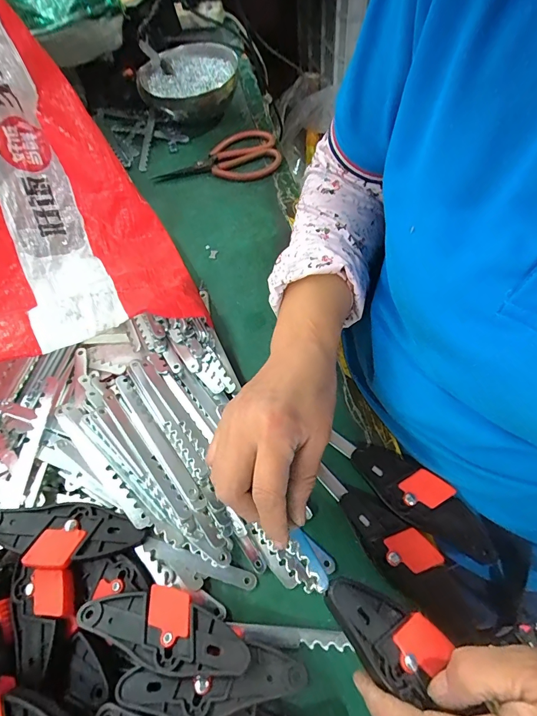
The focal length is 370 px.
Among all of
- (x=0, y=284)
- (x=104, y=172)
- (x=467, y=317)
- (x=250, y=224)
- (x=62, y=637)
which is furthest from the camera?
(x=250, y=224)

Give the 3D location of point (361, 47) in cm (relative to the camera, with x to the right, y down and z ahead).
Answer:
(6.6, -22.2, 26.4)

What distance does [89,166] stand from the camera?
16.16 inches

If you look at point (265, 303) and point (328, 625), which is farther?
point (265, 303)

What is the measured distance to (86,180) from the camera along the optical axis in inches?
16.47

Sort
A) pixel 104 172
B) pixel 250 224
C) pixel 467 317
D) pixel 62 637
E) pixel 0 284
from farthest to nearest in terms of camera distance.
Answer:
pixel 250 224 → pixel 104 172 → pixel 0 284 → pixel 62 637 → pixel 467 317

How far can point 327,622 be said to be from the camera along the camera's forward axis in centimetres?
28.1

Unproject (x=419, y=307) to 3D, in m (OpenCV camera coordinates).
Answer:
(0.105, -0.035, 0.256)

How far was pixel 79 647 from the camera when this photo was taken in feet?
0.885

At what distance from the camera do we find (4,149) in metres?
0.367

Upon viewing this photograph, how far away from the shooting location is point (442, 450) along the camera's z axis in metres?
0.296

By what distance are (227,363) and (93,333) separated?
0.130 meters

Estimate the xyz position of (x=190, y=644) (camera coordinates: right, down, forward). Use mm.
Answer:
(-54, 199, 257)

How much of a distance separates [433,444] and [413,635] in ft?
0.429

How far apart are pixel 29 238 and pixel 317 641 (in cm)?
46.4

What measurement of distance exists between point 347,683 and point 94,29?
2.274 ft

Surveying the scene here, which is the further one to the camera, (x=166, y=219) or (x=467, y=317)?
(x=166, y=219)

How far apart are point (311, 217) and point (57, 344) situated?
0.836ft

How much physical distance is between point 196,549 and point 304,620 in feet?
0.329

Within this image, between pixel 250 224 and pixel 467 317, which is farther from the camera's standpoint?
pixel 250 224

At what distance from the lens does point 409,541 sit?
0.294 meters

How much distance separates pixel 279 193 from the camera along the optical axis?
0.511 m

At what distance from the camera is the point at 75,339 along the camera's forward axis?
33.3 cm
